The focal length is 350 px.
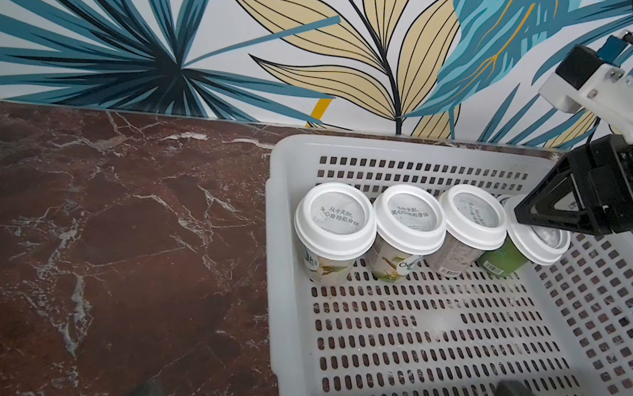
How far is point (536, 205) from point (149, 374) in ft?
1.170

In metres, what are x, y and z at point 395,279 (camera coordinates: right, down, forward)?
(0.082, 0.078, 0.352)

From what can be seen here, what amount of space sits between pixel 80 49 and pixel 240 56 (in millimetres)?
193

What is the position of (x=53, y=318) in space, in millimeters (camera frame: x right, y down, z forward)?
(-208, 90, 283)

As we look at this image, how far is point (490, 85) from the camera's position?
575 millimetres

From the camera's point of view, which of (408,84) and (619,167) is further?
(408,84)

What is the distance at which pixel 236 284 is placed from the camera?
0.334 metres

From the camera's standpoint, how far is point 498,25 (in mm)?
509

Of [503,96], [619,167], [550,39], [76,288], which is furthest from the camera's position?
[503,96]

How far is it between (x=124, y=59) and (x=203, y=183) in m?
0.196

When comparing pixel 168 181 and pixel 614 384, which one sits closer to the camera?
pixel 614 384

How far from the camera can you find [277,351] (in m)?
0.193

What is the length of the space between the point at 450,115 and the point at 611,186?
0.370 m

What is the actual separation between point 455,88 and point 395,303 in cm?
37.9

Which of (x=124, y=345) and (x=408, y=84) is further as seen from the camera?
(x=408, y=84)

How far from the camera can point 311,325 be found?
31.3 cm

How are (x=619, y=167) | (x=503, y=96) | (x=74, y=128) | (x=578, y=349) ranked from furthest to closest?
(x=503, y=96) → (x=74, y=128) → (x=578, y=349) → (x=619, y=167)

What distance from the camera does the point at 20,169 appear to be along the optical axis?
37.4 centimetres

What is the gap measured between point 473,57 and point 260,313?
480 millimetres

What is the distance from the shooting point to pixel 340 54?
499mm

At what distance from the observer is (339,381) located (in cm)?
28.6

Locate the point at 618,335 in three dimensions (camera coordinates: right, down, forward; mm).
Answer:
(278, 119, 309)

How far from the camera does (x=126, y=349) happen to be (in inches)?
10.90
